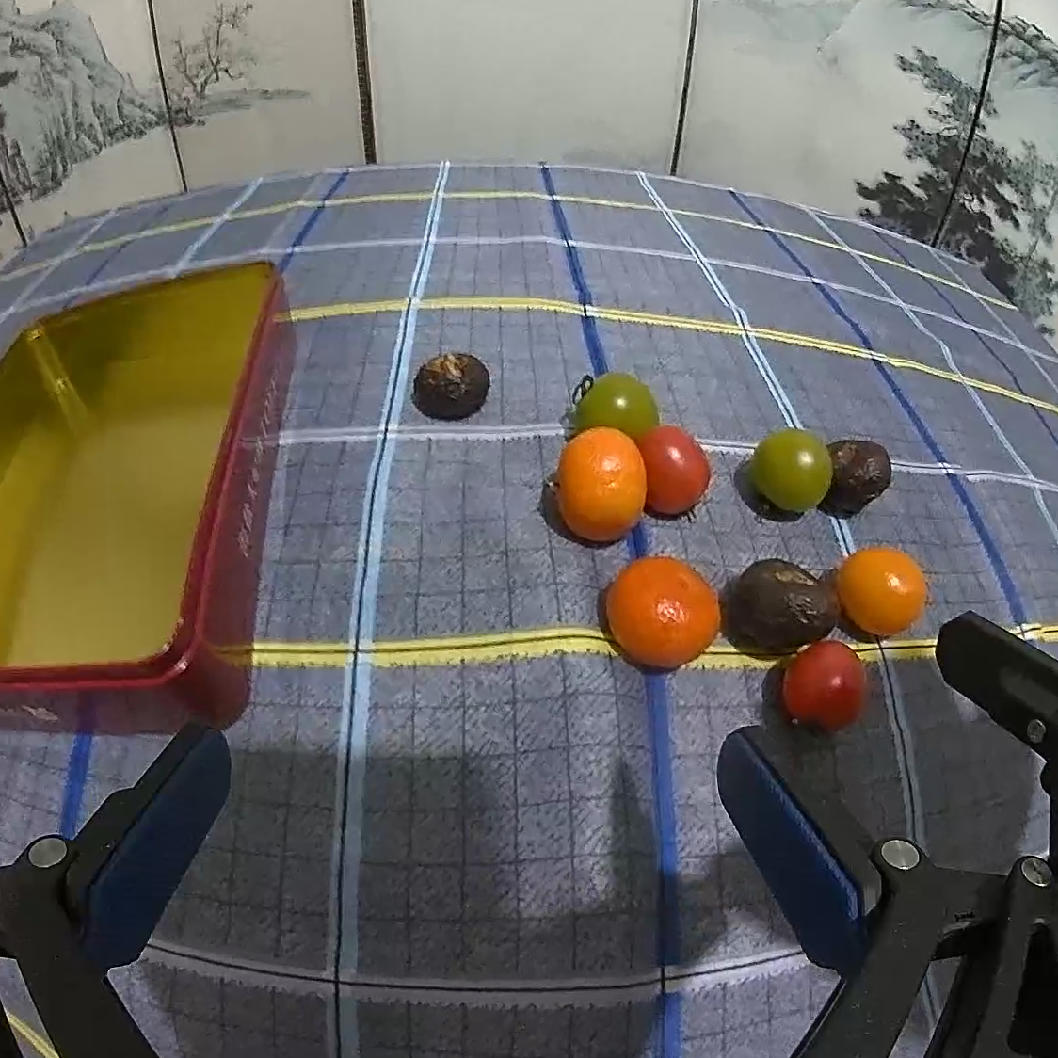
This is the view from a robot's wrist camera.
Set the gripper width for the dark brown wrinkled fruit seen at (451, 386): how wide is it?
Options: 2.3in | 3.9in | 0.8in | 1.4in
1.4in
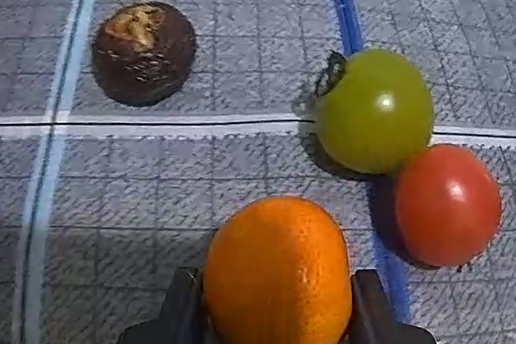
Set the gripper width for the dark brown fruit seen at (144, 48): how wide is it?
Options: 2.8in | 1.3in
1.3in
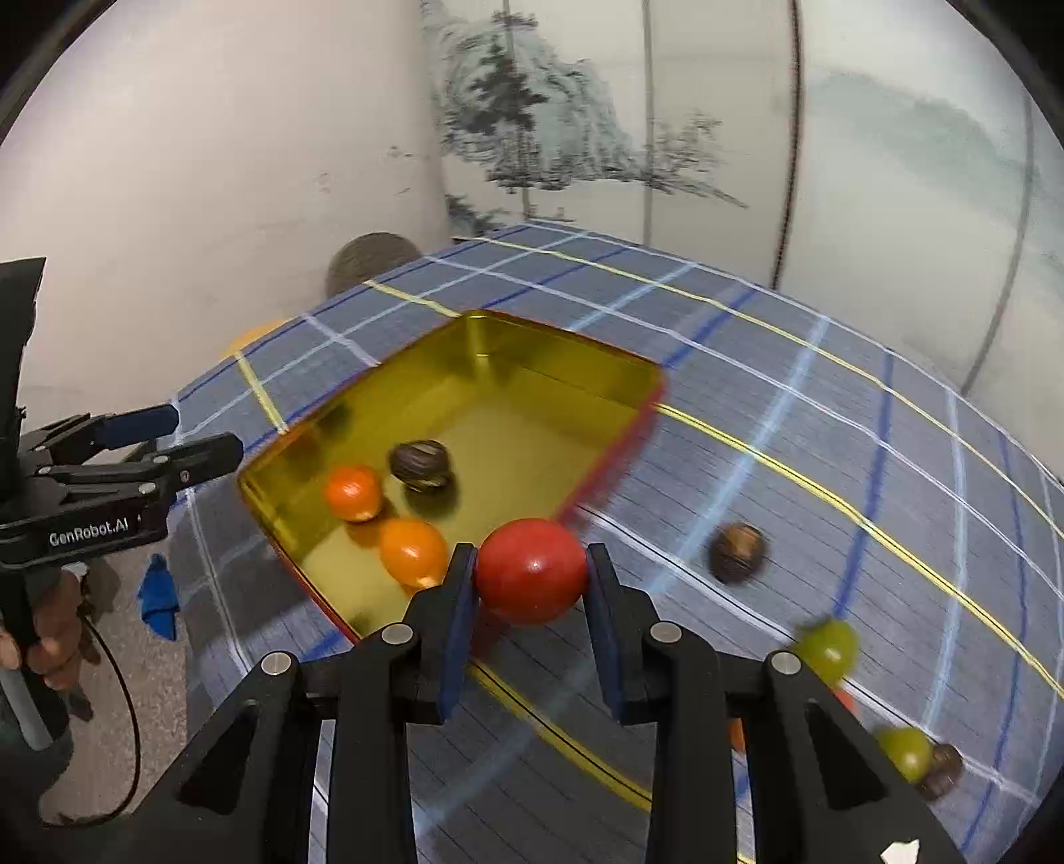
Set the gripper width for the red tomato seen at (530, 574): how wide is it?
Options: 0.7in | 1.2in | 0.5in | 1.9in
1.2in
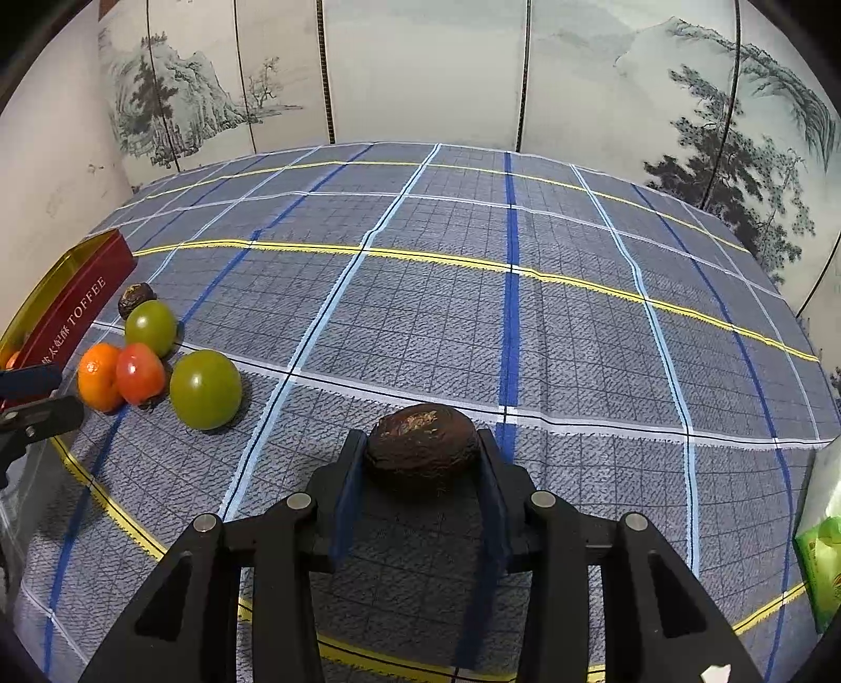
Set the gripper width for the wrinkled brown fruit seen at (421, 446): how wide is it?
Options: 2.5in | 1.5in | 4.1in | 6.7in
1.5in
